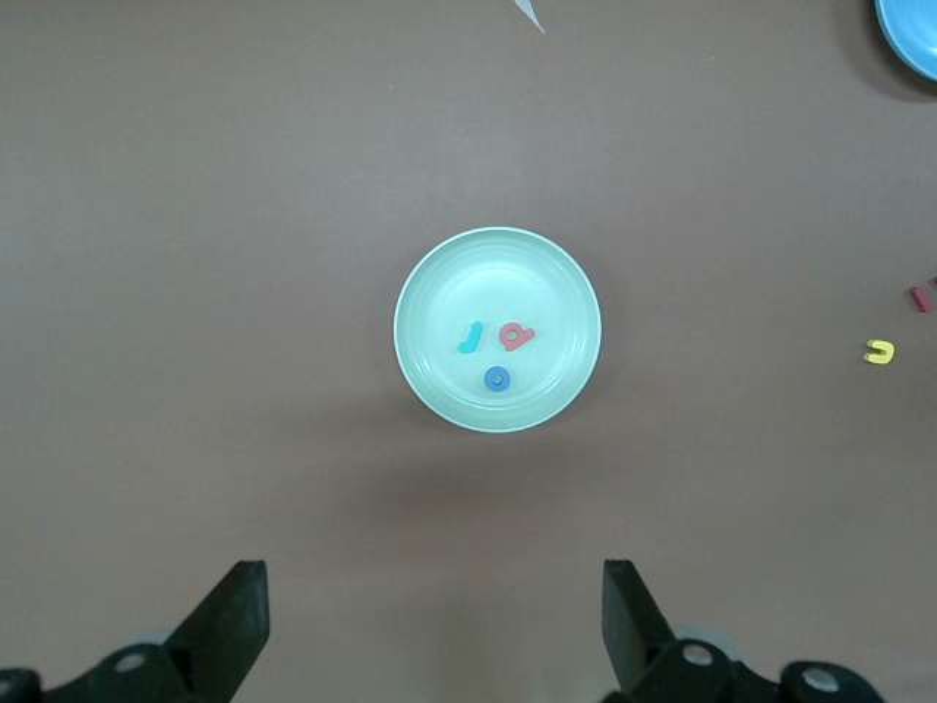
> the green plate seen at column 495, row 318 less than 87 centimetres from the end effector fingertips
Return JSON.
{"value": true}
